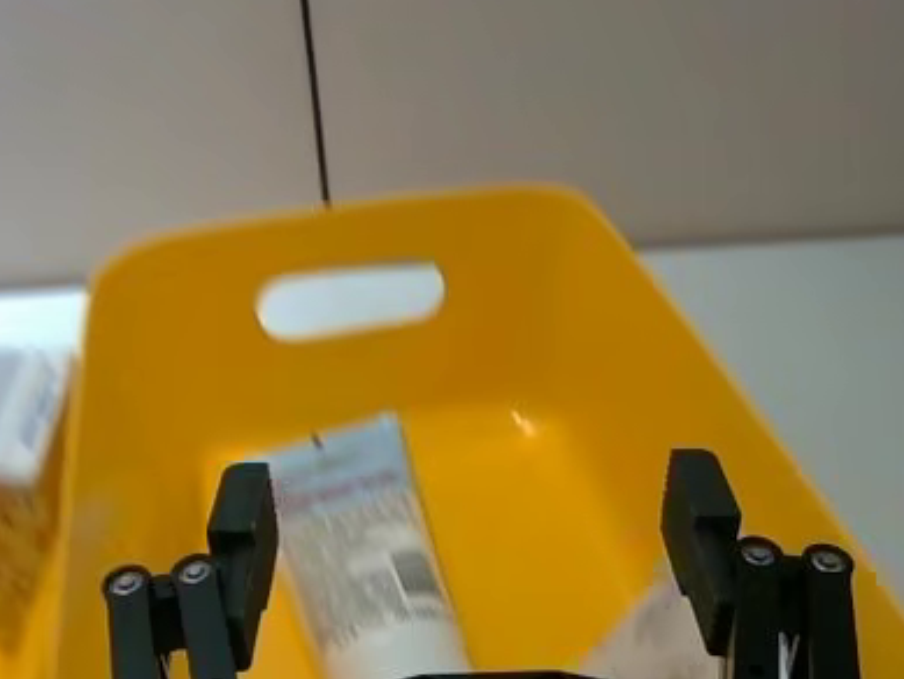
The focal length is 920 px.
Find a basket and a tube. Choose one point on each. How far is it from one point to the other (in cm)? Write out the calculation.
Basket: pixel (154, 273), depth ≈ 33.5 cm
Tube: pixel (375, 561), depth ≈ 33.2 cm
Difference across the image ≈ 13.3 cm
Depth difference = 33.5 - 33.2 = 0.3 cm
Straight-line distance = √(difference across the image² + depth difference²) = √(13.3² + 0.3²) = 13.3 cm
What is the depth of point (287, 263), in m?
0.351
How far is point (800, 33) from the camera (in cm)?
44.1
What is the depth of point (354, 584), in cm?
32.2
